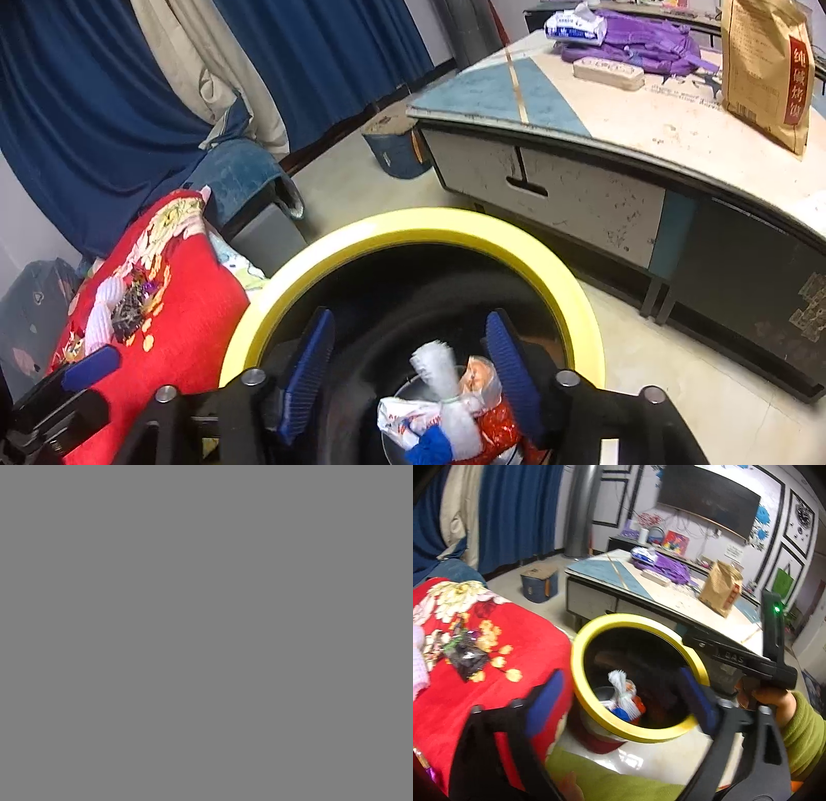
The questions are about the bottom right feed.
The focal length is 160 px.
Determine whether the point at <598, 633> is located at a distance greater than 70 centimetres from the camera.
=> no
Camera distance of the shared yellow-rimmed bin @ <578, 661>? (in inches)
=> 8.9
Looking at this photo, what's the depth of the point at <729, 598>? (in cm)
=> 62.0
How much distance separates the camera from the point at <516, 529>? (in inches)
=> 50.0
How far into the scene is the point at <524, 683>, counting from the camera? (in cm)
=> 13.8
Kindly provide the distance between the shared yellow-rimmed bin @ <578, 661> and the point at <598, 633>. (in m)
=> 0.093
